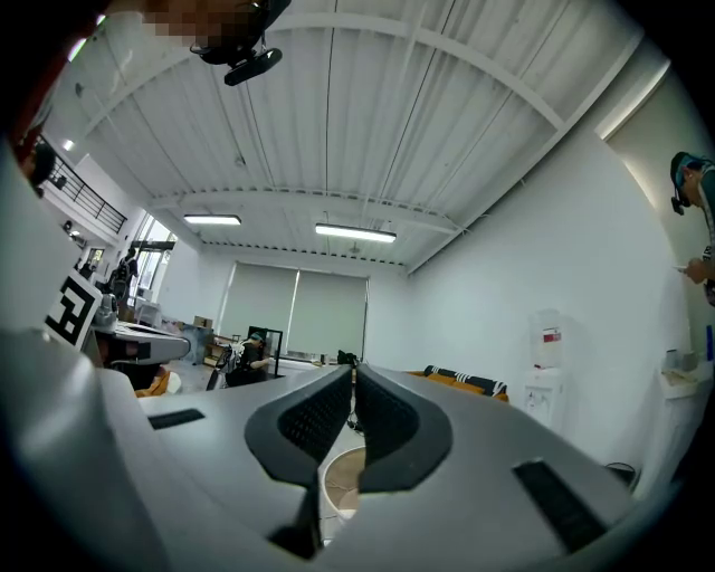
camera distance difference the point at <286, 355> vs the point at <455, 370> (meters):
1.4
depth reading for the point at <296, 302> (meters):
3.9
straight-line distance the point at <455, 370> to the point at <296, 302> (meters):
3.4
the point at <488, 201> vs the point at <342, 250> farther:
point at <342, 250>
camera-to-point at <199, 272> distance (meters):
3.6
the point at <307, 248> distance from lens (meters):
3.7
